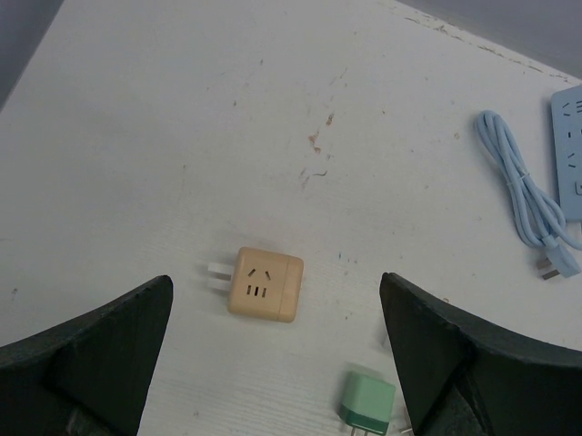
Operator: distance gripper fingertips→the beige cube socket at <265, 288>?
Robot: 0.148m
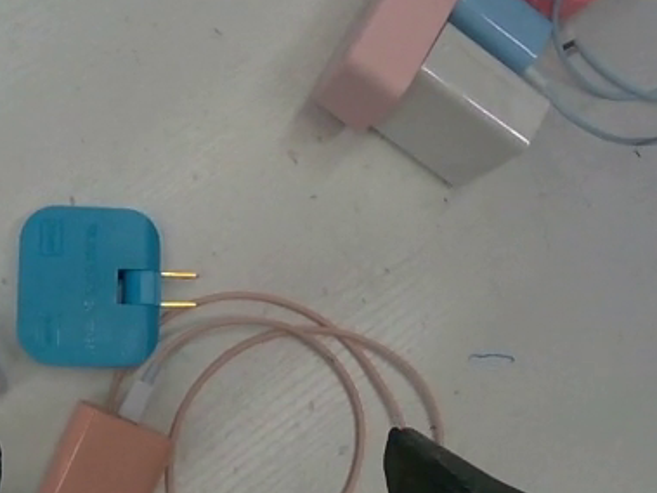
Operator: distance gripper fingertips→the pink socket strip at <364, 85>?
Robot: 0.176m
